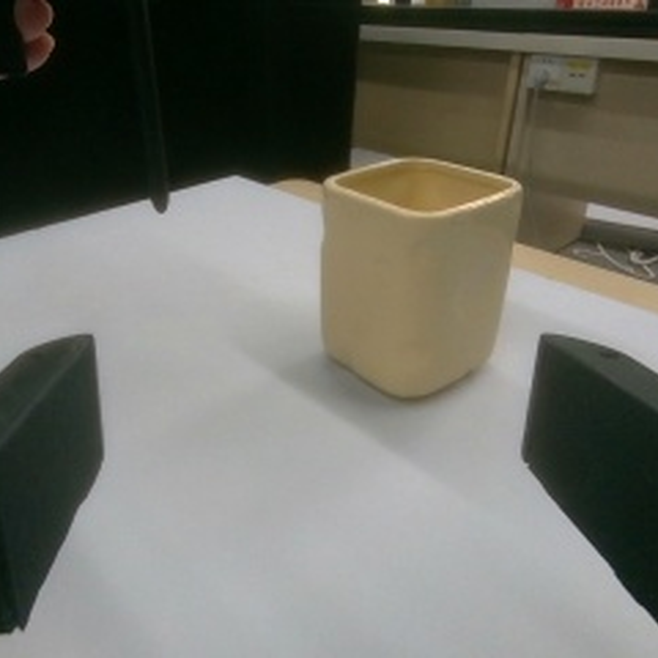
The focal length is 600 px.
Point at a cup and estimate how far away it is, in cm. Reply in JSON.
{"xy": [420, 275], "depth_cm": 28.6}
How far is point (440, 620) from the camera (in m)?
0.217
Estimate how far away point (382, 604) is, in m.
0.224
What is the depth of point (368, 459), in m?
0.293
